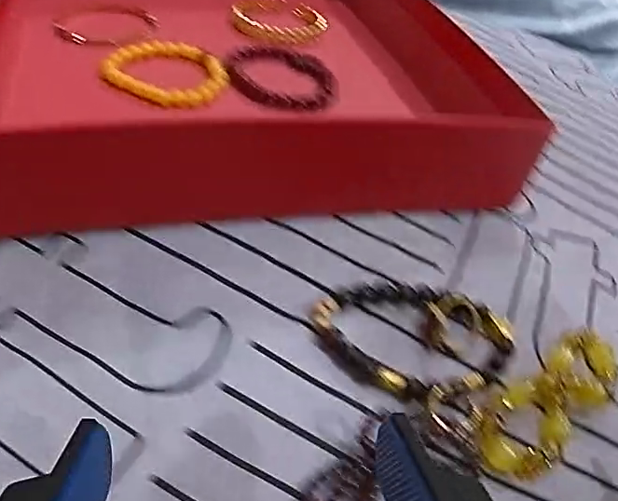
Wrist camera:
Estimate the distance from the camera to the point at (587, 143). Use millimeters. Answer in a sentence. The estimated depth of the point at (587, 143) from the camera is 341 millimeters.
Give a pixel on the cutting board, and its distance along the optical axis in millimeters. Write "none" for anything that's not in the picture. none
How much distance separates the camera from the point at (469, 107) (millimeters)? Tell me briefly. The depth of the point at (469, 107) is 287 millimeters.
